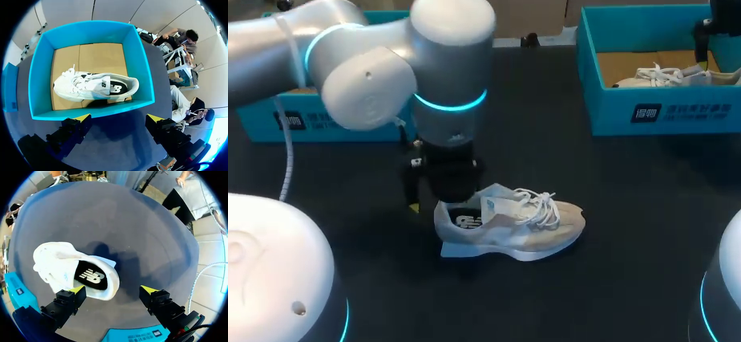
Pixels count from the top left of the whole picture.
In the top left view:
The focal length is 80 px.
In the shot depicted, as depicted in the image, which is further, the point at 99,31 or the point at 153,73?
the point at 153,73

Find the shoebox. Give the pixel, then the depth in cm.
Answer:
(144,71), 22.0 cm

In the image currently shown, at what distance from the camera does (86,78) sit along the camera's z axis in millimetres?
201

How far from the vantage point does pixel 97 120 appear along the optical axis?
0.278m

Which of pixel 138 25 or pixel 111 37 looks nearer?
pixel 111 37

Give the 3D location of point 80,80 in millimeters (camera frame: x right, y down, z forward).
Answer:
(-98, -14, 202)

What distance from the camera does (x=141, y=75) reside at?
24.0 cm

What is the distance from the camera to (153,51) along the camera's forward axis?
41.7cm

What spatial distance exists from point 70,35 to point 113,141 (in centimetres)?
49.1

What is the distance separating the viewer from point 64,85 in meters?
0.202

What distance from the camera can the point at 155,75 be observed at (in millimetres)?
390

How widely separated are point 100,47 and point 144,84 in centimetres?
25.6

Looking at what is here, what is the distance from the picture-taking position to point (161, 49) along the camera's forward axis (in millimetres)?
1532

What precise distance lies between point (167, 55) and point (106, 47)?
1283 mm

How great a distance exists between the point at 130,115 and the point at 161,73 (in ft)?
1.078

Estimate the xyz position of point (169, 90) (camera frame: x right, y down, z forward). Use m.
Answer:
(0.369, 0.031, 0.406)

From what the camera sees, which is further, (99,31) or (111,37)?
(111,37)

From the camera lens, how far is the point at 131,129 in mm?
304
